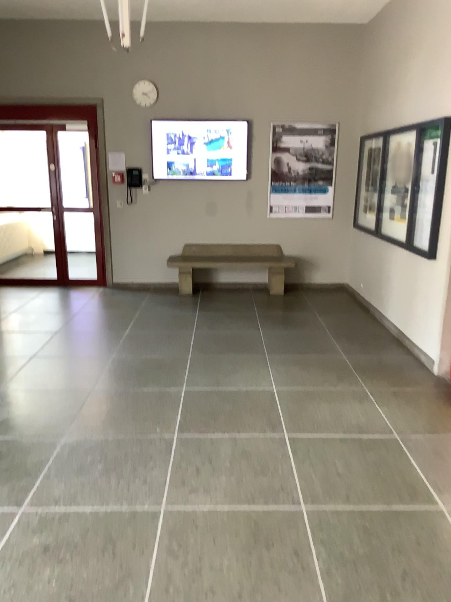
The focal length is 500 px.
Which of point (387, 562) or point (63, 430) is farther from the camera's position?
point (63, 430)

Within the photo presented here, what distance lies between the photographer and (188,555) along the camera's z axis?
7.00 feet

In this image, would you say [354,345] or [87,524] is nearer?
[87,524]

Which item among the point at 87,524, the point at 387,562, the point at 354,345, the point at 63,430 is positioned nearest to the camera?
the point at 387,562

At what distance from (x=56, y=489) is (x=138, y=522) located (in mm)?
526

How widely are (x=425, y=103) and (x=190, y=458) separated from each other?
3520 millimetres

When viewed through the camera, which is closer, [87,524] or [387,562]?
[387,562]

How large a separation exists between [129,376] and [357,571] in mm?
2338

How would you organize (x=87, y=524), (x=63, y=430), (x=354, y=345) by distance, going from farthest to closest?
(x=354, y=345)
(x=63, y=430)
(x=87, y=524)

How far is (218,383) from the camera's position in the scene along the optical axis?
12.6 ft

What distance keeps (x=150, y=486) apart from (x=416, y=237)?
10.7 ft

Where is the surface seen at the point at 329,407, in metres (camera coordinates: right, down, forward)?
(0.72, 0.78, 3.45)

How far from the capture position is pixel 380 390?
12.2 feet

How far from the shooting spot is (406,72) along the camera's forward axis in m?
4.61

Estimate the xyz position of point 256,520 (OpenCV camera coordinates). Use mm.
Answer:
(149, 1061, 2348)

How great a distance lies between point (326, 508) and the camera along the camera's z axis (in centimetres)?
243

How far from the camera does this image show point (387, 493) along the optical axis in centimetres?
254

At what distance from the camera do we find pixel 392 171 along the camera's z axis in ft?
16.3

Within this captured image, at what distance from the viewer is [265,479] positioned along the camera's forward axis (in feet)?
8.70

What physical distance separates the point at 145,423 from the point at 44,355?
1591mm

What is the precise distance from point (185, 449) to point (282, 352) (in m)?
1.73

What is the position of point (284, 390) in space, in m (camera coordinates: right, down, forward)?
(0.44, 0.71, 3.71)

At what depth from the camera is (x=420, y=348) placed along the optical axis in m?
4.39
